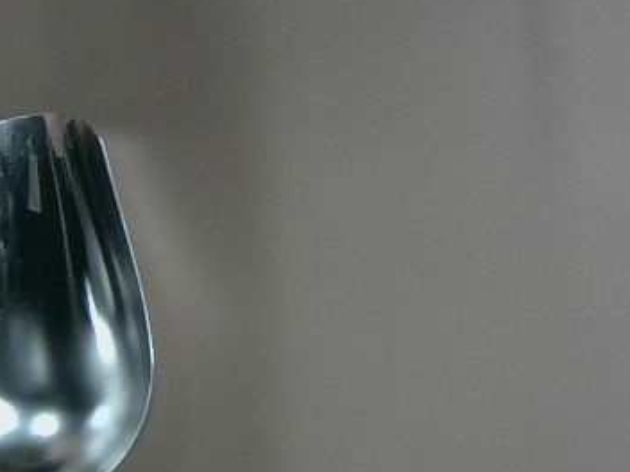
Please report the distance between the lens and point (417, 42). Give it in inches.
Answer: 12.6
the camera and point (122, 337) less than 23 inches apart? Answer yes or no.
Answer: Yes
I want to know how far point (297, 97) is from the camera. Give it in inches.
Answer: 12.9
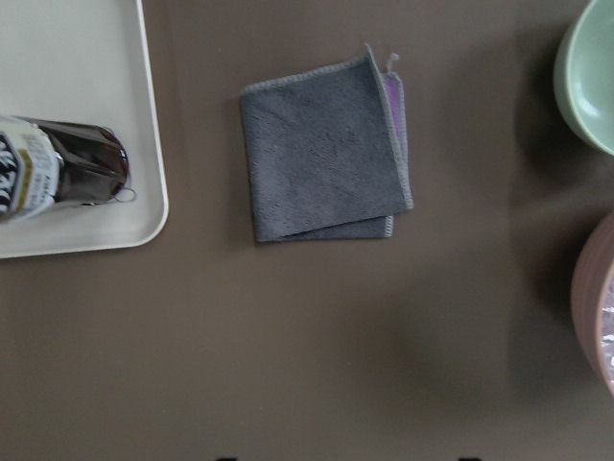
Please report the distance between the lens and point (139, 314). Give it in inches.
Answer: 15.1
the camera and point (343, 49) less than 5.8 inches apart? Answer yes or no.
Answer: No
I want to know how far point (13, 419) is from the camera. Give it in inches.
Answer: 15.9
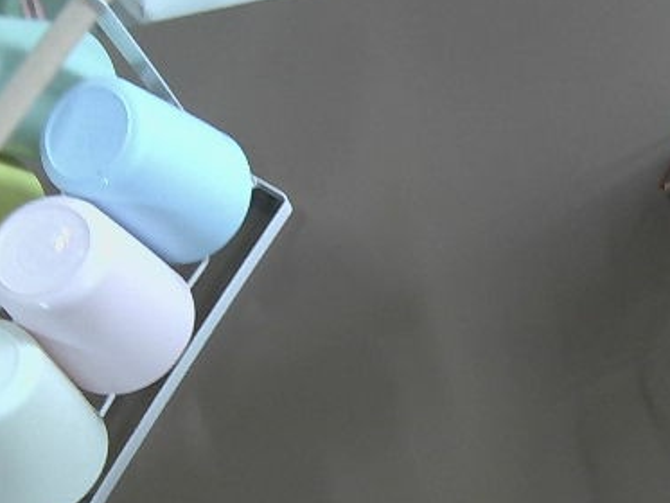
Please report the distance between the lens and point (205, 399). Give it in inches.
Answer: 17.7
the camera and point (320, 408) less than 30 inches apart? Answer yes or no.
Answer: Yes
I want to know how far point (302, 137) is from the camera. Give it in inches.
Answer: 19.0
